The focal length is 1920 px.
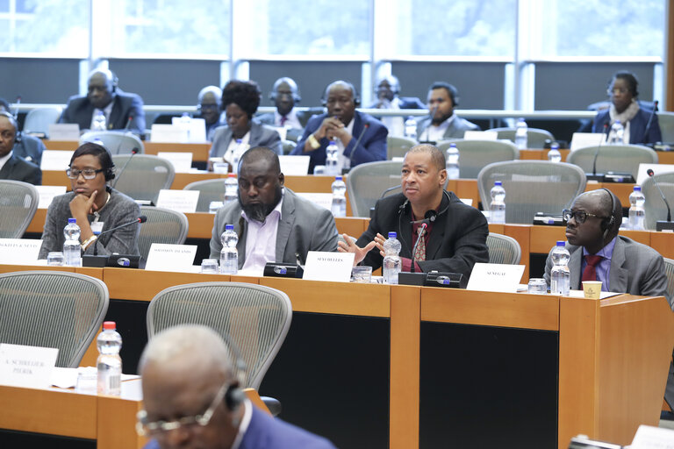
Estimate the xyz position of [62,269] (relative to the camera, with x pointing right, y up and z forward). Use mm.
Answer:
(-1016, -167, 7121)

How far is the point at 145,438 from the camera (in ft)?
13.4

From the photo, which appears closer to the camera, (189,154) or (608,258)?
(608,258)

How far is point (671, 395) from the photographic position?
7147mm

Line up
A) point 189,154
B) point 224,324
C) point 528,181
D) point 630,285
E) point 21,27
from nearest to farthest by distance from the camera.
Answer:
point 224,324 < point 630,285 < point 528,181 < point 189,154 < point 21,27

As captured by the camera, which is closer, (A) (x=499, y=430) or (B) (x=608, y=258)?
(A) (x=499, y=430)

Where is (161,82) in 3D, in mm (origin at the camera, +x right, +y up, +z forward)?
(-2114, 1703, 23097)

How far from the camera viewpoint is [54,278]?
19.6ft

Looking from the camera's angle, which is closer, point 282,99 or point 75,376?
point 75,376

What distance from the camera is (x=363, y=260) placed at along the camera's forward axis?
25.7ft

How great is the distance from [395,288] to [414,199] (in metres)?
1.34

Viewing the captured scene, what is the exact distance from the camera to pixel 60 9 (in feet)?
75.6

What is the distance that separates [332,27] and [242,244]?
14.5m

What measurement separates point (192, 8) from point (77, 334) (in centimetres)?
1729

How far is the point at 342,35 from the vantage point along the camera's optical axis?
22.4m

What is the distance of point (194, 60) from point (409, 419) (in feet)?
55.5

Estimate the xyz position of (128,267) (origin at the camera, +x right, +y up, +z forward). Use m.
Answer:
(-0.78, -0.16, 7.17)

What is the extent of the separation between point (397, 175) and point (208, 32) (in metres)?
13.1

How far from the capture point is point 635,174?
11.8m

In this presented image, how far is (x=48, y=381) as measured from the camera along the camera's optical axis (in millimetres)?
4592

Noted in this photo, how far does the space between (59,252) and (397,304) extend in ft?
6.65

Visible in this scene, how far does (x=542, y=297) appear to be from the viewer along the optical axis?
5900mm

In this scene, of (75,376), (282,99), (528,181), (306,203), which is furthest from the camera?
(282,99)
